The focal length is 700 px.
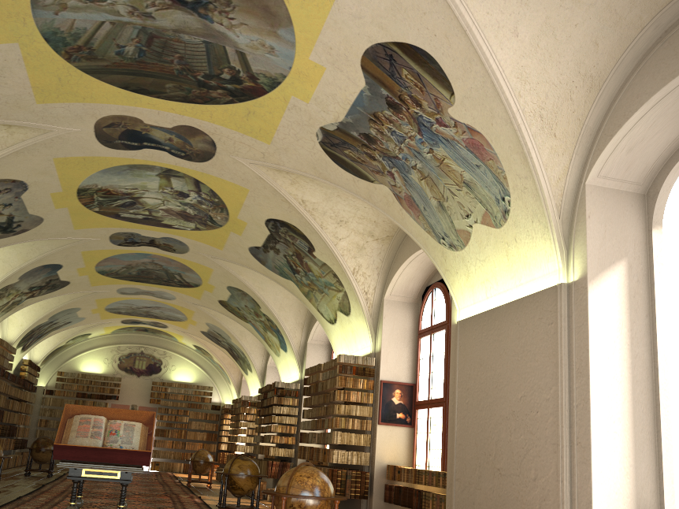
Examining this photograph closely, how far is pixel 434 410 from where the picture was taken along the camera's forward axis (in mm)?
14994

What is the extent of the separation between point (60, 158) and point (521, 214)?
994 cm

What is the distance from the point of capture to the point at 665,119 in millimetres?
8569

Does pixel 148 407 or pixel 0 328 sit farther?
pixel 148 407

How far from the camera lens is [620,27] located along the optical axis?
8230 millimetres

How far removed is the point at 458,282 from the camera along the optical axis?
39.5 ft

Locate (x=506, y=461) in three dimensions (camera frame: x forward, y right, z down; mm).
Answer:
(9933, 2364, 2938)

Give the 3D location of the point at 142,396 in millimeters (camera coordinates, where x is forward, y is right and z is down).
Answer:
(38778, -11111, 8007)

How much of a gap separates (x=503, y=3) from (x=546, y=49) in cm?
81

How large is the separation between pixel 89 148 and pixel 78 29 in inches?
177

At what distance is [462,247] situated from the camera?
11.5 metres

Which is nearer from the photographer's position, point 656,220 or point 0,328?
point 656,220

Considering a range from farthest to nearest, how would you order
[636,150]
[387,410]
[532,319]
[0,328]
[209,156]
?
[0,328], [387,410], [209,156], [532,319], [636,150]

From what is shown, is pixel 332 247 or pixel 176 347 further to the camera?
pixel 176 347

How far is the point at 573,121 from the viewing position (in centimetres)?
908

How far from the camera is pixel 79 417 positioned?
942cm

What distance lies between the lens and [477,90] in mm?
9093

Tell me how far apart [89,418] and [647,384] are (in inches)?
288

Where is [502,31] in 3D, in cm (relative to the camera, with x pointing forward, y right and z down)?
(839, 193, -262)

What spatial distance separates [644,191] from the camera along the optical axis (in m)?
9.44

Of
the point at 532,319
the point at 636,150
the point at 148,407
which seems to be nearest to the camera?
the point at 636,150

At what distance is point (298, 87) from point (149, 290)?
1891cm

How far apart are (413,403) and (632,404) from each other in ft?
25.7
